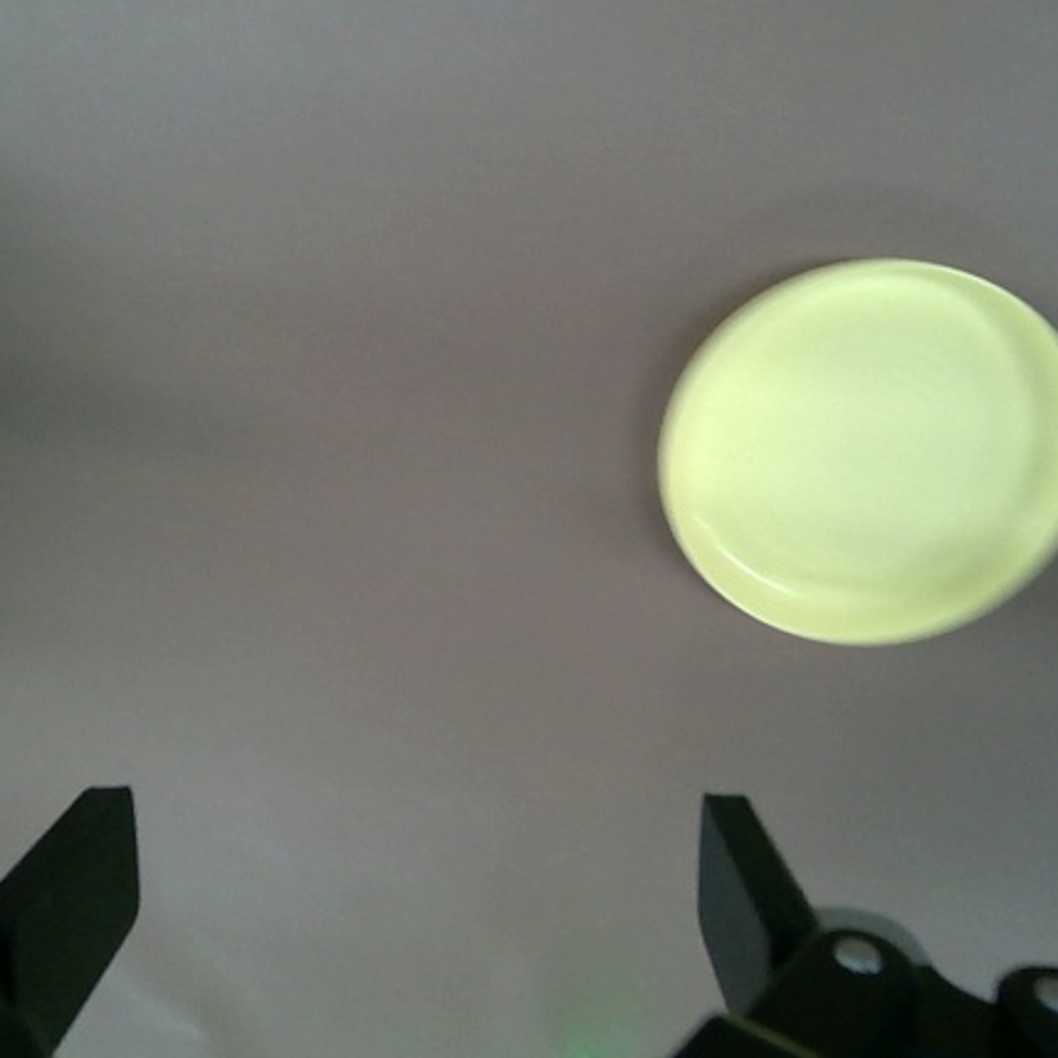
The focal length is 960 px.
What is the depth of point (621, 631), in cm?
49.6
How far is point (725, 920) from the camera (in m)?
0.131
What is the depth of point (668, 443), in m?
0.447
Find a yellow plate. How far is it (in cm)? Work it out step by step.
Position in the image: (878, 446)
Endpoints: (877, 260), (877, 643)
Apparent span = 643 − 260 = 383 px
Real span ≈ 18.4 cm
Distance from the camera = focal length × real span / apparent span = 960 × 18.4 / 383 = 46.1 cm
